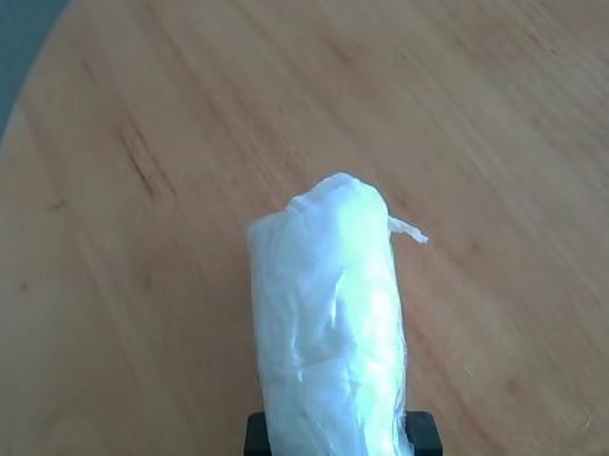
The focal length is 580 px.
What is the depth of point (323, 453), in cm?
14.7
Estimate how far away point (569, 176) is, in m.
0.22
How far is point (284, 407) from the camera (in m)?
0.15
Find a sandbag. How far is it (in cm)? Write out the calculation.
Position in the image: (334, 337)
Opposite edges: (259, 360), (404, 353)
Span in pixels = √((404 − 259)² + (360 − 353)²) = 145 px
Real span ≈ 4.0 cm
Depth = focal length × real span ÷ span in pixels = 580 × 4.0 ÷ 145 = 16.0 cm
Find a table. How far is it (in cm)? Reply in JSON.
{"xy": [580, 129], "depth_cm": 23.2}
